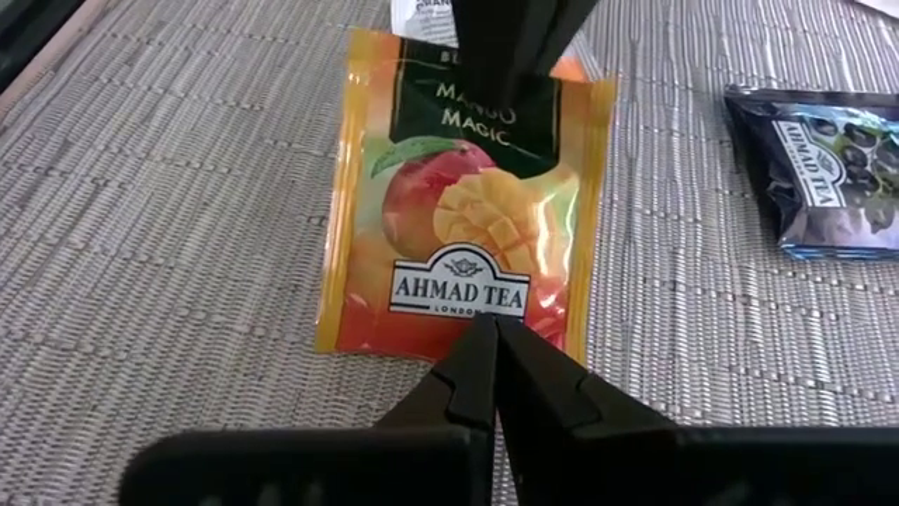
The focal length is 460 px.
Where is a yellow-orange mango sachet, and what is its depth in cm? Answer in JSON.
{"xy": [469, 177], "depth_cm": 10.7}
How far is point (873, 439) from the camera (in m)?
0.035
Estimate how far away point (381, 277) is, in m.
0.108
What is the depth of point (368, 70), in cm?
10.7
